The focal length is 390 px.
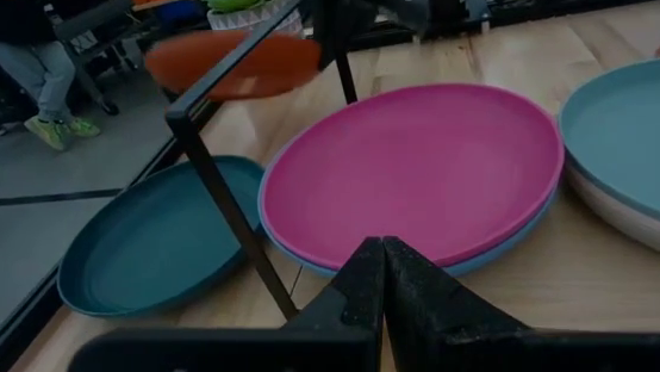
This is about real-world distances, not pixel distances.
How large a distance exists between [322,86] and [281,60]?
0.212 m

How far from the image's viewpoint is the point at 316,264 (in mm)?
203

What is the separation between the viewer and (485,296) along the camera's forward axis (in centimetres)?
20.5

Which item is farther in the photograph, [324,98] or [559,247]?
[324,98]

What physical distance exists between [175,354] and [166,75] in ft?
1.217

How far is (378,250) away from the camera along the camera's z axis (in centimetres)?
9.2

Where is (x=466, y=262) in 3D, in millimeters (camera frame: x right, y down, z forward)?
(67, 38, 184)

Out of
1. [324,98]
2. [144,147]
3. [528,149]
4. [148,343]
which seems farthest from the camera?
[144,147]

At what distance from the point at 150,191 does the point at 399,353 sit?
398 mm

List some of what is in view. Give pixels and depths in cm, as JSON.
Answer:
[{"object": "plate", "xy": [261, 78], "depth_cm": 36.8}]

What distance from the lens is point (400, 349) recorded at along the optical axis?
3.24 inches

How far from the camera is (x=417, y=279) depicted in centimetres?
7.5

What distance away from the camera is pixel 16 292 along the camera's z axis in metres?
1.804

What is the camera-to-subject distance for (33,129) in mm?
2997

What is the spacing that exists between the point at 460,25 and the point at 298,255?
0.540m

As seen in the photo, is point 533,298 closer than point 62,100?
Yes

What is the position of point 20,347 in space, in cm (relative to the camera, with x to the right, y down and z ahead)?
(-24.1, 12.6, 31.2)

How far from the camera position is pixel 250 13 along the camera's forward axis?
0.540 m
